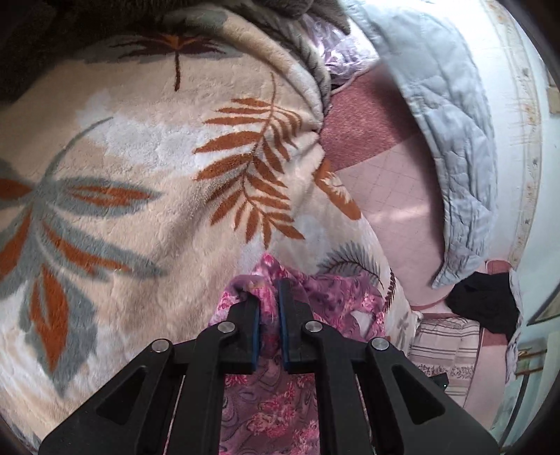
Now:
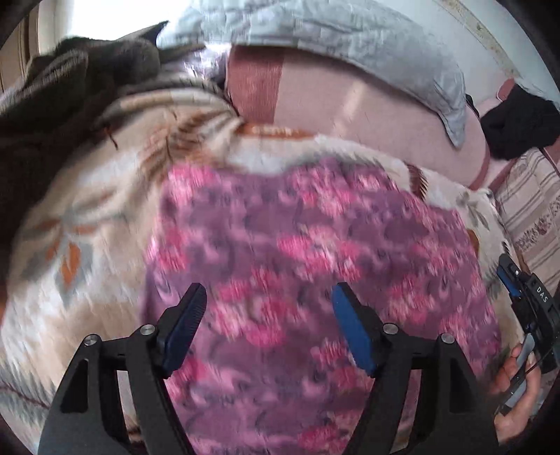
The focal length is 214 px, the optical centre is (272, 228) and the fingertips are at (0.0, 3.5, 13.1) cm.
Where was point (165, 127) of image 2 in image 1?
[257, 111]
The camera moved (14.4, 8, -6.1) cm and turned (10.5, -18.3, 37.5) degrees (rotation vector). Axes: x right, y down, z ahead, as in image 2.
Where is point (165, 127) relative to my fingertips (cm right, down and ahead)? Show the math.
Match in image 1: (257, 111)
Lens distortion: too large to triangulate
Estimated depth ≈ 25.3 cm
Right of the camera ≈ -15.3 cm
Down from the camera ≈ -14.4 cm
From the fingertips = (right, down, depth) − fingertips = (-15.3, -14.4, 25.3) − (0.0, 3.5, 13.1) = (-15.3, -17.9, 12.2) cm
Is that point where the fingertips would close? no
